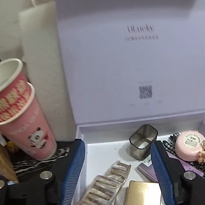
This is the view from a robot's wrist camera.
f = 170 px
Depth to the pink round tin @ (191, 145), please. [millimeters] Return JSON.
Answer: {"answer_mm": 212}
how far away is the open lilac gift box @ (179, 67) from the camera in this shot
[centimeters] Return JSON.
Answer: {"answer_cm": 21.4}
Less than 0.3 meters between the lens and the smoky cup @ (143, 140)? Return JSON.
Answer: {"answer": true}
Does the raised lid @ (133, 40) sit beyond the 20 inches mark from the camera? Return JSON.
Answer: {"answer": false}
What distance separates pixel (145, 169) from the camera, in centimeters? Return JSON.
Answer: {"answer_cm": 23.0}
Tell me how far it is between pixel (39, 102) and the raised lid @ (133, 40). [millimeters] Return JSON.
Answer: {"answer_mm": 173}
